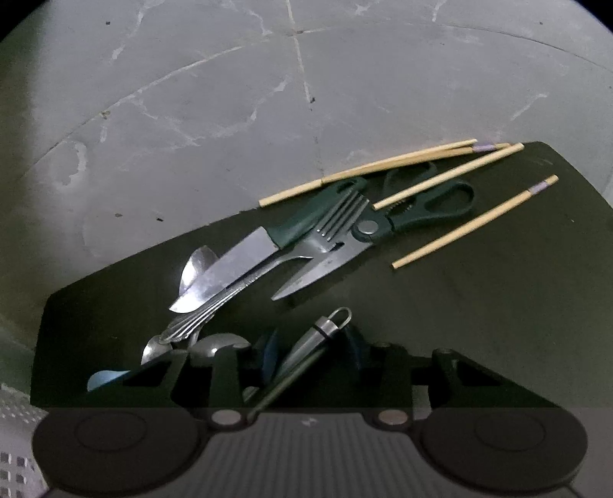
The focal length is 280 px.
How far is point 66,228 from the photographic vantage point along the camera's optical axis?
0.205m

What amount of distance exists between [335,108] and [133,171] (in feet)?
0.565

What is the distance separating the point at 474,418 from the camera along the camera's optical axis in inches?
2.04

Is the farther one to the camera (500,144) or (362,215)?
(500,144)

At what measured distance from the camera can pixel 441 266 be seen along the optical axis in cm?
18.8

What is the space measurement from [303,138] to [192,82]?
100 millimetres

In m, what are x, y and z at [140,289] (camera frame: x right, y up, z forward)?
(-0.154, -0.024, 0.227)

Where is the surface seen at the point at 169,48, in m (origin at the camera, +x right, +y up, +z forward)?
(-0.092, 0.142, 0.130)

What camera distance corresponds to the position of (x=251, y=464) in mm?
44

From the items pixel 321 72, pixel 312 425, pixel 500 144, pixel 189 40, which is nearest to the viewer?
pixel 312 425

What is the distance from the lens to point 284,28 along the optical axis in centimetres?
14.2

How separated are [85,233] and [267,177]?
19.3cm

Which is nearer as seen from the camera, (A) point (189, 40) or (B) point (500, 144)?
(A) point (189, 40)

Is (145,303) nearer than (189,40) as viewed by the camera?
No

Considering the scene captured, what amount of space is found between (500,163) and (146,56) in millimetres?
333

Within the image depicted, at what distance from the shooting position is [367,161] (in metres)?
0.248

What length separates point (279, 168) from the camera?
0.233 metres

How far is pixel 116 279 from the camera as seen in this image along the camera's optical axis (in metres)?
0.242

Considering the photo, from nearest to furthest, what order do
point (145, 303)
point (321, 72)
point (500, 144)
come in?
point (321, 72) → point (145, 303) → point (500, 144)

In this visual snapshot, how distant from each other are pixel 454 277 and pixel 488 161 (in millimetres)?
154

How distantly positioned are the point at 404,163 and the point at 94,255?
1.085 ft

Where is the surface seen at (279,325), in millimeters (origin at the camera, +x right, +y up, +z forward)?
(-19, -41, 184)

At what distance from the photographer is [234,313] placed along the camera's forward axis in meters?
0.196
